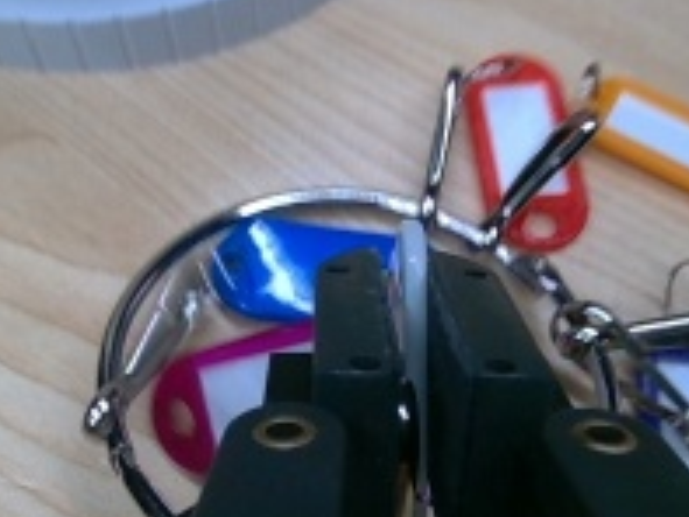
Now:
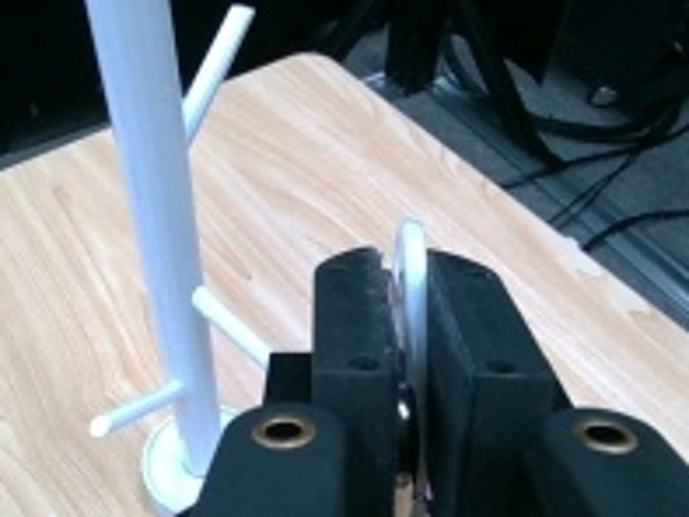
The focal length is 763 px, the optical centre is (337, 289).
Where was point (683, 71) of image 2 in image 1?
out of view
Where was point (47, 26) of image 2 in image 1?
out of view
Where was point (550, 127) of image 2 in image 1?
out of view
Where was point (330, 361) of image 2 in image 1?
on the gripper
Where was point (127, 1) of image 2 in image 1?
out of view
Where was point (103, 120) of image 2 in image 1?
out of view
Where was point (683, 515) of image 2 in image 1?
on the gripper
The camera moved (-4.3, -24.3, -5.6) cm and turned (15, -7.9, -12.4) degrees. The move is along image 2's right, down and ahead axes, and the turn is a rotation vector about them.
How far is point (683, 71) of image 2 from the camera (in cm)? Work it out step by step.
Same point in image 1: out of view, so can't triangulate
Estimated depth ≈ 154.9 cm
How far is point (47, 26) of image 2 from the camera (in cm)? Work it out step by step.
Same point in image 1: out of view, so can't triangulate
Estimated depth ≈ 129.2 cm
